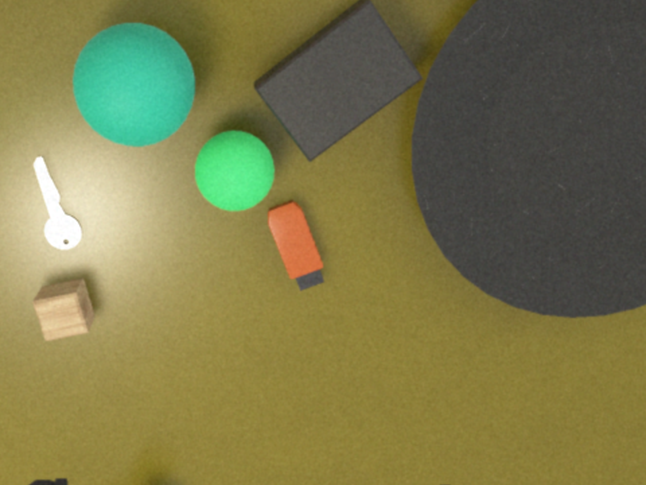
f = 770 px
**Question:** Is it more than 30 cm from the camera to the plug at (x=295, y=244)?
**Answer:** Yes.

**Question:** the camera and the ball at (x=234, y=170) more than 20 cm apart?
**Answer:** Yes.

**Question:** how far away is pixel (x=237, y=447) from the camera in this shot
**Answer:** 46 cm.

